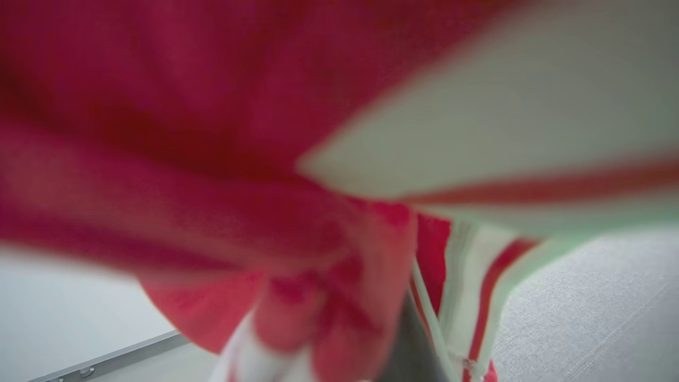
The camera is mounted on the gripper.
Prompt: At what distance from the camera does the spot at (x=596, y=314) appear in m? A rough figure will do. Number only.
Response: 0.34

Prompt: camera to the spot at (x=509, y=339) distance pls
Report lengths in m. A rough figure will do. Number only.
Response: 0.32

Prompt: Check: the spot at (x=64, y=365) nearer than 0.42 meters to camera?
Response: no

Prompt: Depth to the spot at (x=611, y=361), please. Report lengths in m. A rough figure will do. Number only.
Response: 0.30

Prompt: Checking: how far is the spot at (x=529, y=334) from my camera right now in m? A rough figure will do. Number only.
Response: 0.32

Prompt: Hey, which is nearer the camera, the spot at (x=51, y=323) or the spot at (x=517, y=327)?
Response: spot at (x=517, y=327)

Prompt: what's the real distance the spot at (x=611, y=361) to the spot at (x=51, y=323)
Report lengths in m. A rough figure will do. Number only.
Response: 1.27

